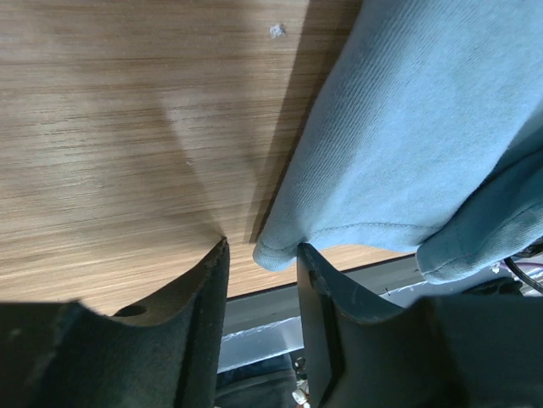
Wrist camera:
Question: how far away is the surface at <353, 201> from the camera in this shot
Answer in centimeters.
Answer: Roughly 12.6 centimeters.

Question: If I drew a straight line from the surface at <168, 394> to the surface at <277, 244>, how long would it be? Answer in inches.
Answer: Roughly 3.3 inches.

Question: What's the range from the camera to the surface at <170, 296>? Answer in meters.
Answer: Roughly 0.085 meters.

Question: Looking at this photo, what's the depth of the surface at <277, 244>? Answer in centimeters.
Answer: Roughly 14.2 centimeters.

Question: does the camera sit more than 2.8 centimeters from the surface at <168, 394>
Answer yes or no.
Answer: Yes.

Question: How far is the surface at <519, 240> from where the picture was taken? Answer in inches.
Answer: Roughly 5.3 inches.

